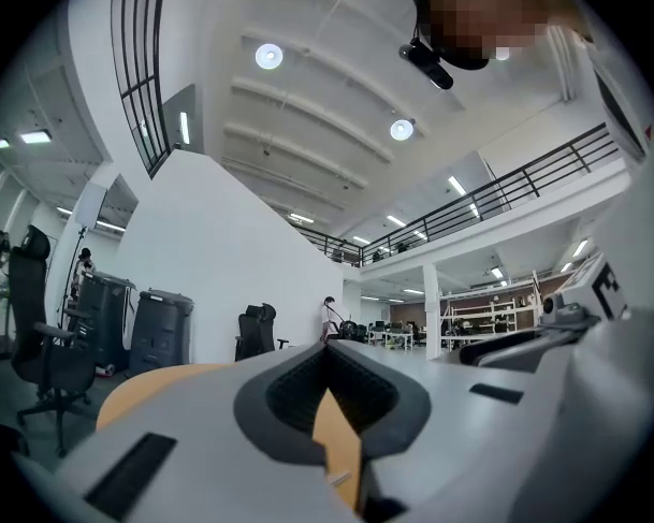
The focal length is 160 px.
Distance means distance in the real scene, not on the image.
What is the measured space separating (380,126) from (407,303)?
864.2 cm

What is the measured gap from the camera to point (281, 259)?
2.75 metres

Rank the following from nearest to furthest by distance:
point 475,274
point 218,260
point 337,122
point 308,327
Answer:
point 218,260
point 308,327
point 337,122
point 475,274

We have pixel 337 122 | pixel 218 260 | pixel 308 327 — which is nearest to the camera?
pixel 218 260

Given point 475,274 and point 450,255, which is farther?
point 475,274

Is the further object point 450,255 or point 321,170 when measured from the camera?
point 321,170

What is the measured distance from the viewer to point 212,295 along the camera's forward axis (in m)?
2.02

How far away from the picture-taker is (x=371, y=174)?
19.088 feet

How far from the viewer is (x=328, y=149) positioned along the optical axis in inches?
196.01

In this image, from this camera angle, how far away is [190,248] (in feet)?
6.51

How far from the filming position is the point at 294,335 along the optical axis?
2.53 meters

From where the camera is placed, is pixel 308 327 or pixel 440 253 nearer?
pixel 308 327

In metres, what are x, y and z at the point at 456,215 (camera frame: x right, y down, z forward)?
(4.856, -1.722, 4.993)

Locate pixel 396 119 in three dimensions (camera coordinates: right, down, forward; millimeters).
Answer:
(2083, -4219, 3674)

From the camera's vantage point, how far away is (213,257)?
84.67 inches

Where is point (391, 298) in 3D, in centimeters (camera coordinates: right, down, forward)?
(347.6, 197.7, 830.4)

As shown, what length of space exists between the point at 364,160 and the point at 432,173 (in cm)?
242.2

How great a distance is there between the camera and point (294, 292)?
8.964 ft

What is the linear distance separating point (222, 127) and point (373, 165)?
532.6cm

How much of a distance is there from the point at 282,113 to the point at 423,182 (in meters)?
4.78

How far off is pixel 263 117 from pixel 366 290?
796.9 cm

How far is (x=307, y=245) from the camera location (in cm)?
310.5

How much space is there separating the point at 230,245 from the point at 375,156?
549.7 cm
